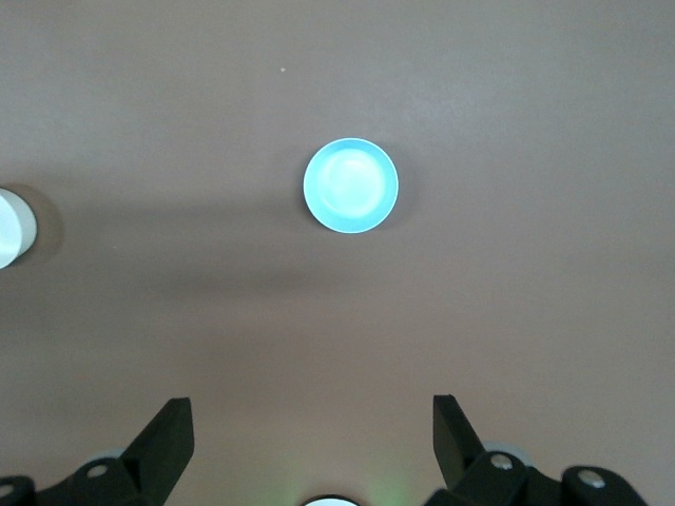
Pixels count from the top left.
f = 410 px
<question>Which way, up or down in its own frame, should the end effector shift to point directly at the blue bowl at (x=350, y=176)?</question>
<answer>Up.</answer>
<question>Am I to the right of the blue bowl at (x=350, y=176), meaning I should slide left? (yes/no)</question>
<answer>No.</answer>
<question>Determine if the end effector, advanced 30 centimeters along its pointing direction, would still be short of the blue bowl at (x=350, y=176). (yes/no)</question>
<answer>Yes.</answer>
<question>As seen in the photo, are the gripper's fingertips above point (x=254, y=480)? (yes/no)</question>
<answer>Yes.</answer>
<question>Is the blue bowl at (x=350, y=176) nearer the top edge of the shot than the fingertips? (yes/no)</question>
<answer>Yes.</answer>
